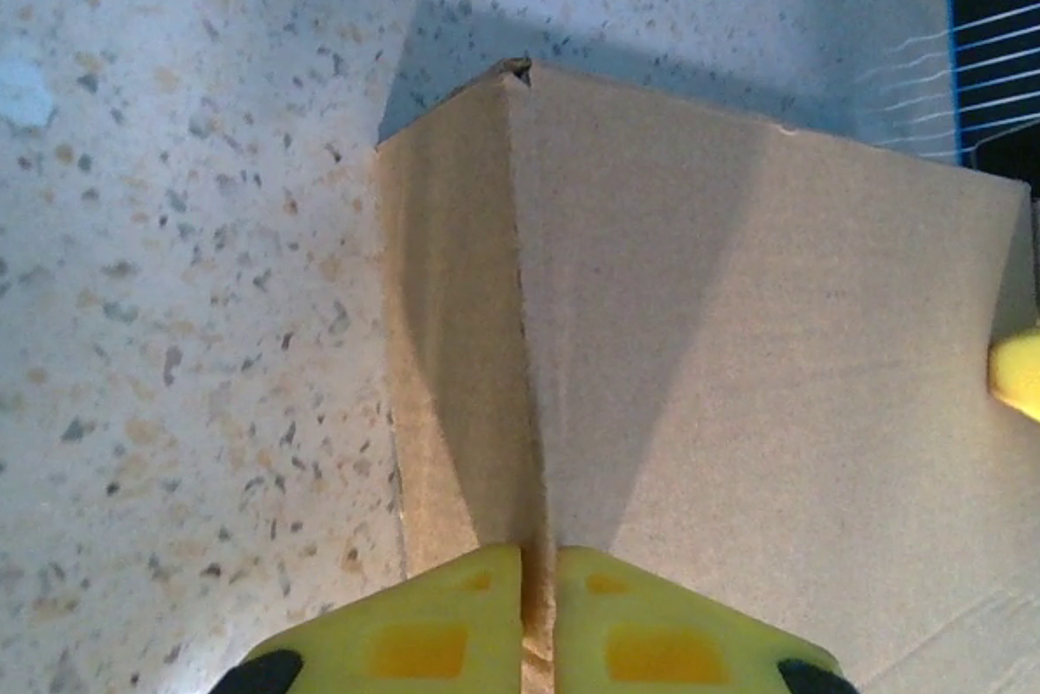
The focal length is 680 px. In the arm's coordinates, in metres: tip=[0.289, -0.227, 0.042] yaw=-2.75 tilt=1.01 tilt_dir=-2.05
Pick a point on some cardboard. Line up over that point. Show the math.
Cardboard: pixel (693, 329)
Going straight down, the gripper lands at: (380, 550)
Error right in the image ≈ 0.038 m
Error up in the image ≈ 0.038 m
Image right, in the arm's axes = (cos(yaw), sin(yaw)) = (cos(-2.75), sin(-2.75)) = (-0.924, -0.382)
Image up, in the arm's axes = (-sin(yaw), cos(yaw)) = (0.382, -0.924)
Move = error right × image right + error up × image up = 0.038 × (-0.924, -0.382) + 0.038 × (0.382, -0.924) = (-0.021, -0.050) m
Target = tip + move = (0.289, -0.227) + (-0.021, -0.050) = (0.268, -0.277) m
Length of the move = √((-0.021)² + (-0.050)²) = 0.054 m
Already lined up (within 0.02 m)? 0.054 ≥ 0.02, so no
